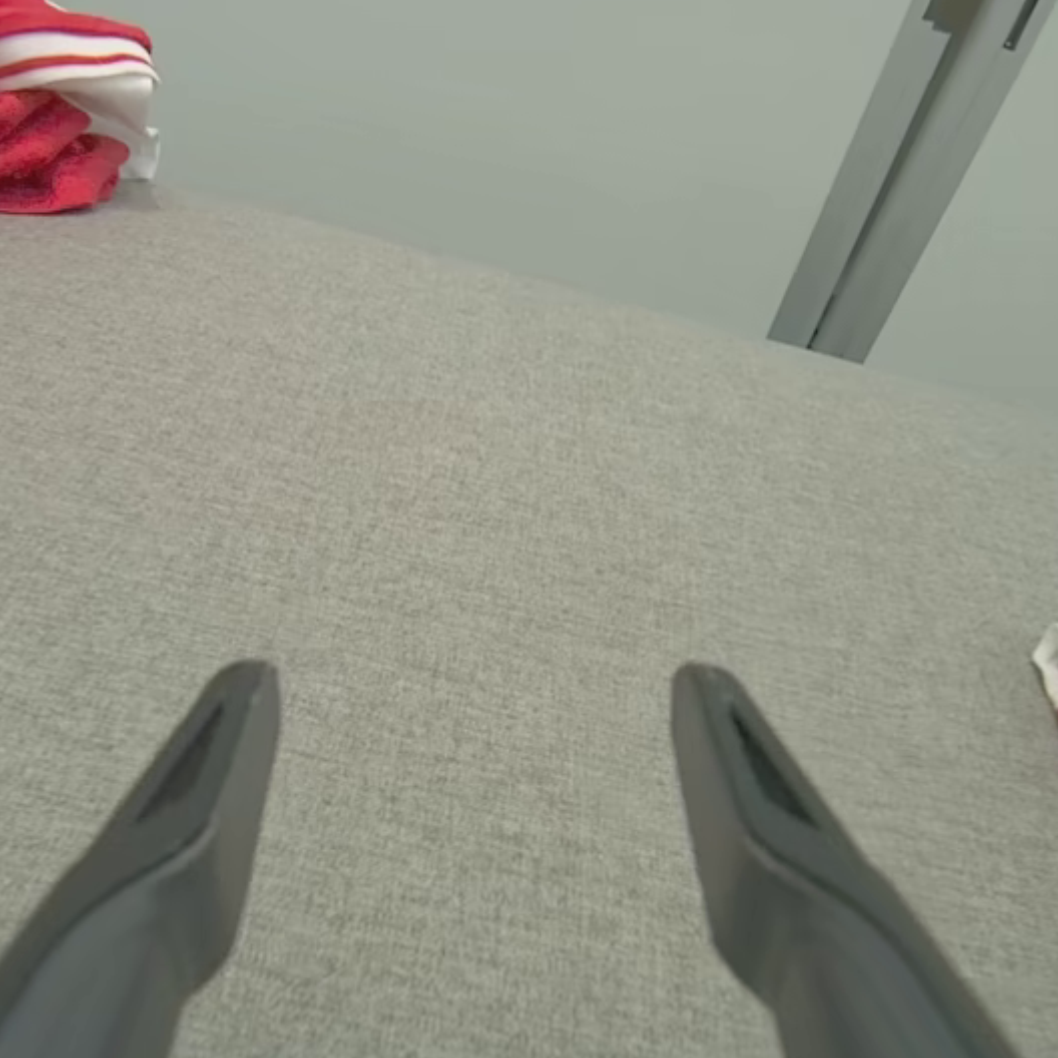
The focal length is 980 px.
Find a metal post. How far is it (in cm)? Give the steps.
Pixel: (906, 155)
Endpoints: (862, 115), (969, 167)
Size in the image = sqrt((969 - 862)**2 + (167 - 115)**2) = 119 px
True size ~ 7.7 cm
Distance = focal length * true size / size in the image = 980 * 7.7 / 119 = 63.4 cm
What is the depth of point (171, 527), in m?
0.224
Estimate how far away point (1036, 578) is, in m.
0.283
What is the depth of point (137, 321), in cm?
29.2
